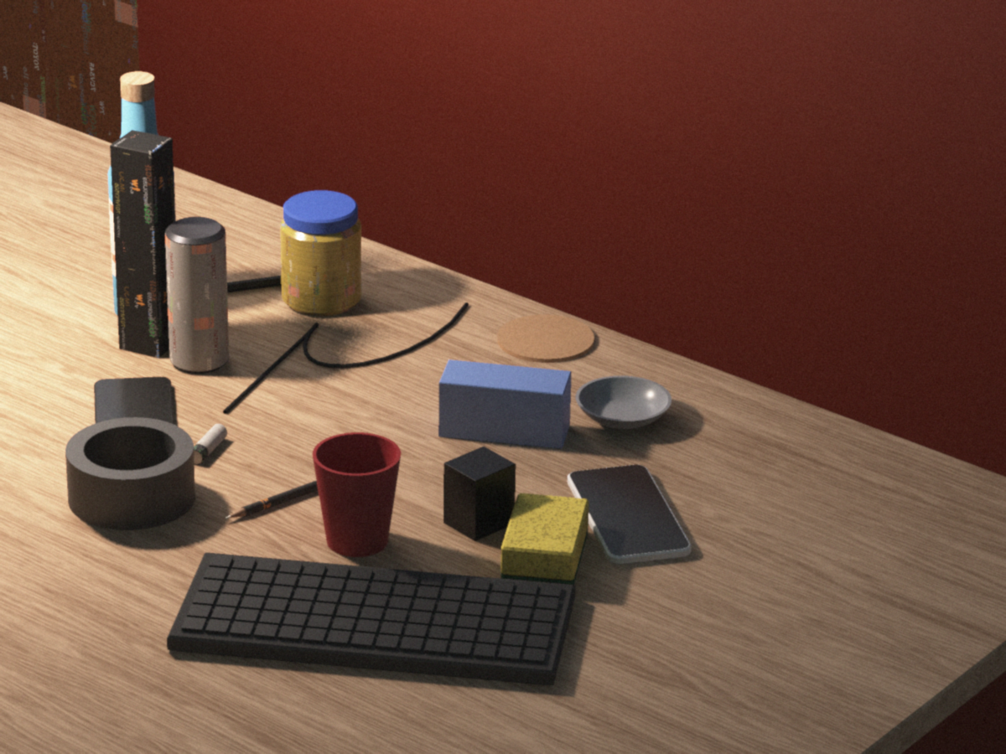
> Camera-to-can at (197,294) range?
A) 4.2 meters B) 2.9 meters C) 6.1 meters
B
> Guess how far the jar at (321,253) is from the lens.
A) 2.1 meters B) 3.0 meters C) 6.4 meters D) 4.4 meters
B
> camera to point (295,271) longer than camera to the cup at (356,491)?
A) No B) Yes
B
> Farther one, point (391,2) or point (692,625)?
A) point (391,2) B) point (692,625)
A
